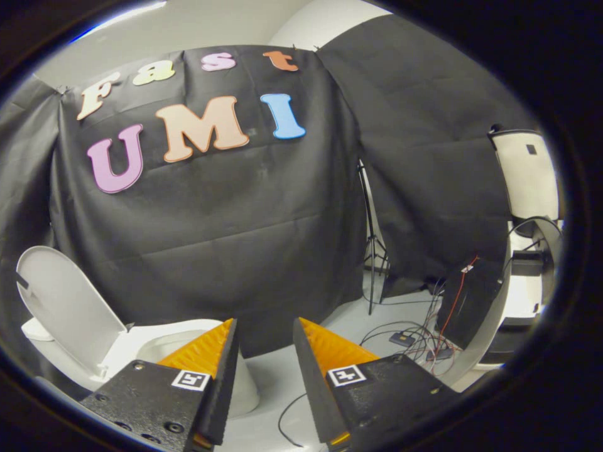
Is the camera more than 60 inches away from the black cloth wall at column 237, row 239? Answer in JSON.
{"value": false}
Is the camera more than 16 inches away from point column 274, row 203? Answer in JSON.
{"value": true}
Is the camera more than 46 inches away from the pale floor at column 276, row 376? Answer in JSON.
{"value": false}
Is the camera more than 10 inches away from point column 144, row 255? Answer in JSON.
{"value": true}
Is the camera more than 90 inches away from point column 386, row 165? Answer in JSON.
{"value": false}
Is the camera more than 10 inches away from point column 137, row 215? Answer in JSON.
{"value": true}
